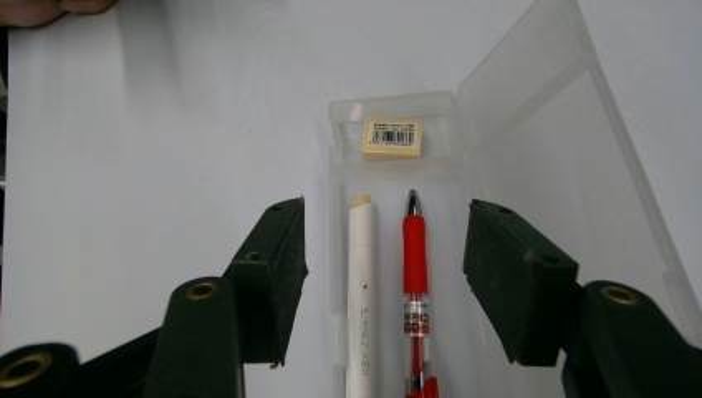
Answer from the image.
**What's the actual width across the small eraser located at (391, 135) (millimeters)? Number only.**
32

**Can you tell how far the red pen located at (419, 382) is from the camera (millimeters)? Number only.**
155

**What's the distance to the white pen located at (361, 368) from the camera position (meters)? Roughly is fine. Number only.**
0.16

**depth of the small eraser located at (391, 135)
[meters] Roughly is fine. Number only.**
0.20

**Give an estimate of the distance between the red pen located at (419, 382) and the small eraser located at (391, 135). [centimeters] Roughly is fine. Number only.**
12

